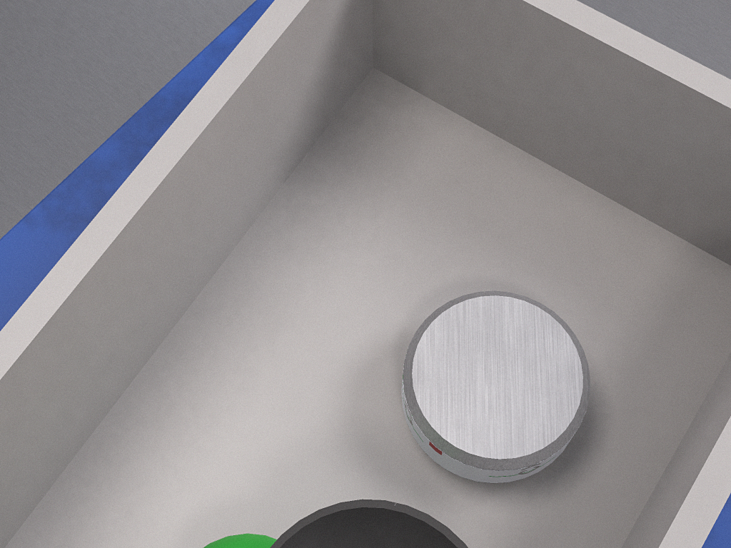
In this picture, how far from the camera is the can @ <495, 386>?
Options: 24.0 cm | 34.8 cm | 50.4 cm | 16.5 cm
50.4 cm
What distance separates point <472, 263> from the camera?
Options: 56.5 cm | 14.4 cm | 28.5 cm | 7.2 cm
56.5 cm
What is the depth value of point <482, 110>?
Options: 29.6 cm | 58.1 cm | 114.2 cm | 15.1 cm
58.1 cm
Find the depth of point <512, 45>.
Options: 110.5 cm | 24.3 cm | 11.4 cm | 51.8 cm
51.8 cm
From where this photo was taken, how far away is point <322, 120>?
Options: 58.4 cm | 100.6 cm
58.4 cm
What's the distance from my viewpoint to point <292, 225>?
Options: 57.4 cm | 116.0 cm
57.4 cm
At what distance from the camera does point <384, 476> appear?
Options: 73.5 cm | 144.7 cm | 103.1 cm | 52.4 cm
52.4 cm
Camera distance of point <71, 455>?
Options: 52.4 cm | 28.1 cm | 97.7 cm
52.4 cm
